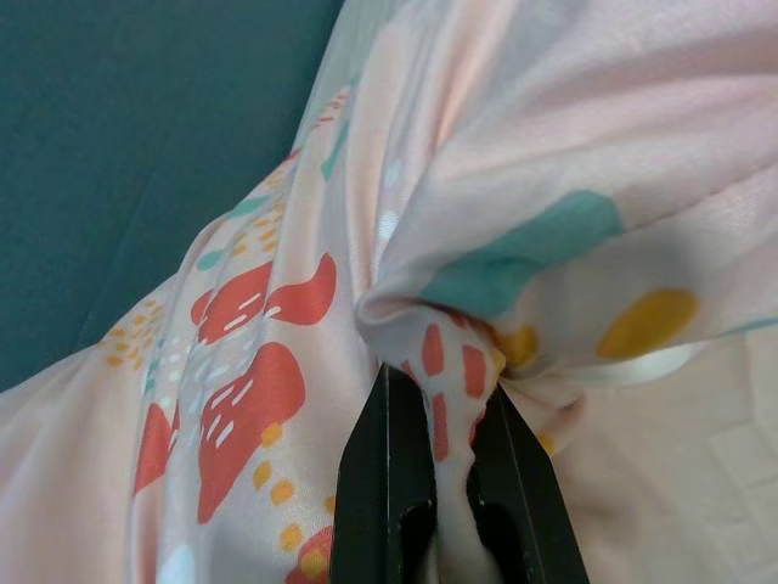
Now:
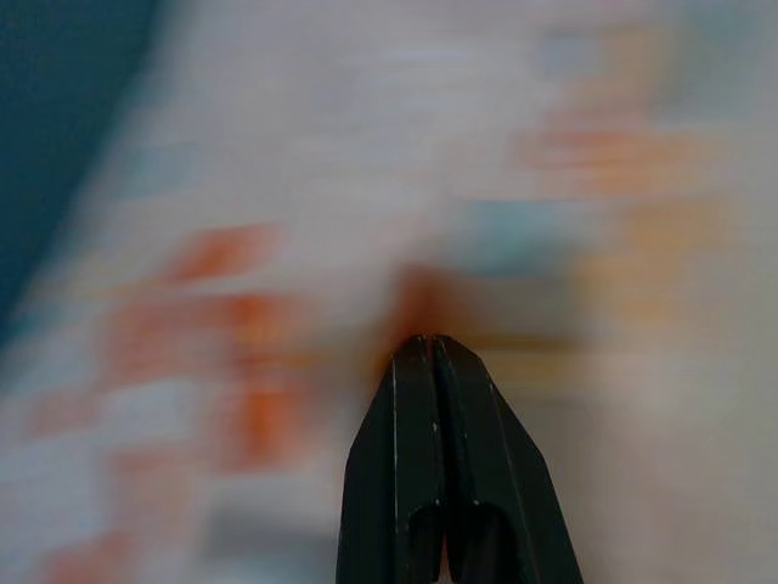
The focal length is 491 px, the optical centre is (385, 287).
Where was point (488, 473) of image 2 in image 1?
on the gripper
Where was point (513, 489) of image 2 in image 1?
on the gripper
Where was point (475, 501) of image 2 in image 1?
on the gripper
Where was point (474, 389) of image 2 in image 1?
on the gripper
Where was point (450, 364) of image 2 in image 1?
on the gripper
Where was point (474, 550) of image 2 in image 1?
on the gripper
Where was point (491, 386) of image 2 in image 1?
on the gripper
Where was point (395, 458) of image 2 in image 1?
on the gripper
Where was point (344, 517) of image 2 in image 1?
on the gripper
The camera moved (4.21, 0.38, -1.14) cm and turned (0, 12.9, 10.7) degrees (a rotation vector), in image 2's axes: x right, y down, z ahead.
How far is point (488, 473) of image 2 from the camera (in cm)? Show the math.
Match in image 1: it moves with the camera, so can't triangulate
Estimated depth ~ 6.8 cm
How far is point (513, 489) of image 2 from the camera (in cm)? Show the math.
Match in image 1: it moves with the camera, so can't triangulate
Estimated depth ~ 6.7 cm
